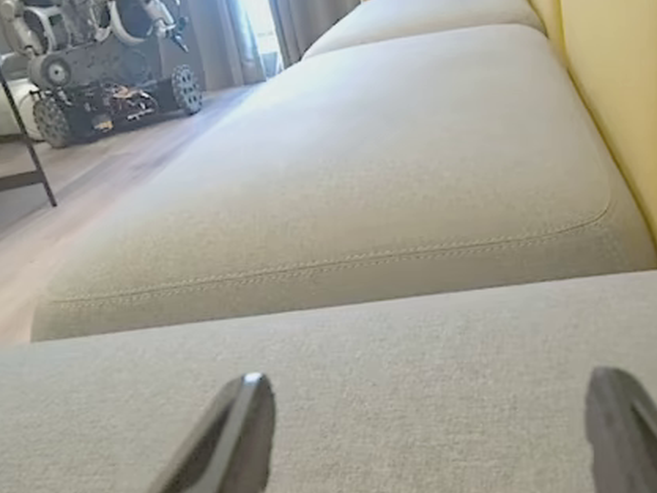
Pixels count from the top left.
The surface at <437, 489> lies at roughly 268 mm from the camera.
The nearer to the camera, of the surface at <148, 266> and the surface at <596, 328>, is the surface at <596, 328>.
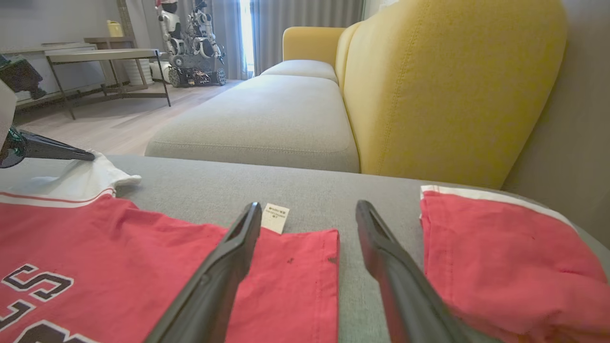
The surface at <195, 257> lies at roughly 210 mm from the camera.
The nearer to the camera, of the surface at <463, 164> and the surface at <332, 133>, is the surface at <463, 164>.
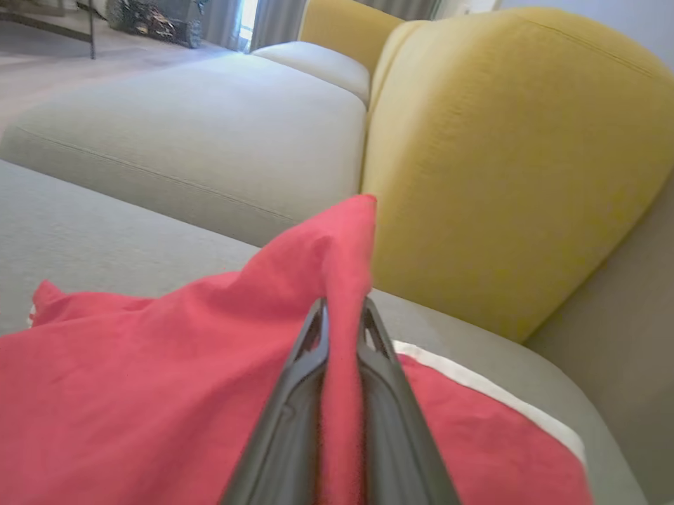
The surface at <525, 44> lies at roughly 360 mm from the camera.
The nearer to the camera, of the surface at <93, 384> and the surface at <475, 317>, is the surface at <93, 384>.
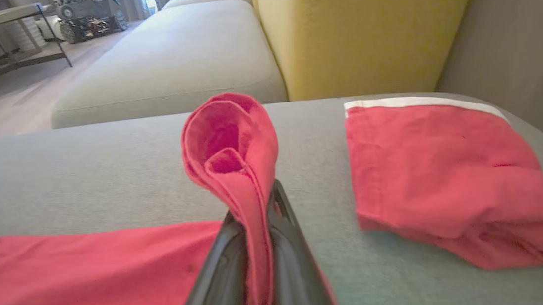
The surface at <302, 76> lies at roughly 512 mm from the camera.
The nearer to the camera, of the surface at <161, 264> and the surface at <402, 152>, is the surface at <161, 264>.
